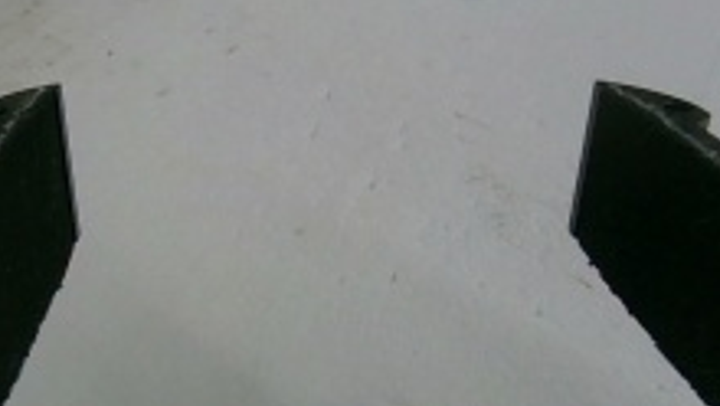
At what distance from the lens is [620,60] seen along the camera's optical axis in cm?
26.0

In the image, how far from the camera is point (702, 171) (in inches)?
3.56

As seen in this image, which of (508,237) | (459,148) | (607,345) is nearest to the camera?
(607,345)

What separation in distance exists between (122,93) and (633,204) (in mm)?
179

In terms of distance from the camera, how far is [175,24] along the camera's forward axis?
26.0cm

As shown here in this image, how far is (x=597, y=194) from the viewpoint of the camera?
0.115 meters

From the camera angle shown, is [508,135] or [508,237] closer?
[508,237]

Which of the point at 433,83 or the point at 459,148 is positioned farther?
the point at 433,83

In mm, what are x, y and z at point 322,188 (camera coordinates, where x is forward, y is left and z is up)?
(211, 12, 5)

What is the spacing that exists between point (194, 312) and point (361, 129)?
0.083m

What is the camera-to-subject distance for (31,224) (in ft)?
0.303

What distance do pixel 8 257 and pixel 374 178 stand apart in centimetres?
14.0

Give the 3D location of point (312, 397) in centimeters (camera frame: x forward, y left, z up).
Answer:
(16.7, 1.2, -4.5)

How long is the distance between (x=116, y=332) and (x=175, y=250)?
0.028m

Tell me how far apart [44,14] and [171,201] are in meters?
0.114

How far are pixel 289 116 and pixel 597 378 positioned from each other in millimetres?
117

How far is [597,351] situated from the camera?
0.182 m

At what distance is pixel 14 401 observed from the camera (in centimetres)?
16.0

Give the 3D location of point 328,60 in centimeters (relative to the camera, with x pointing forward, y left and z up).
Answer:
(25.1, 1.2, 5.1)

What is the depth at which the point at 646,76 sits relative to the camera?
25.4cm

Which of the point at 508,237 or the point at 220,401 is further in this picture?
the point at 508,237

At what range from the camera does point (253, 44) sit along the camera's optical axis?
254 millimetres

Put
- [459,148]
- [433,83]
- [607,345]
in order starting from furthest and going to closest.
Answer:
[433,83] > [459,148] > [607,345]
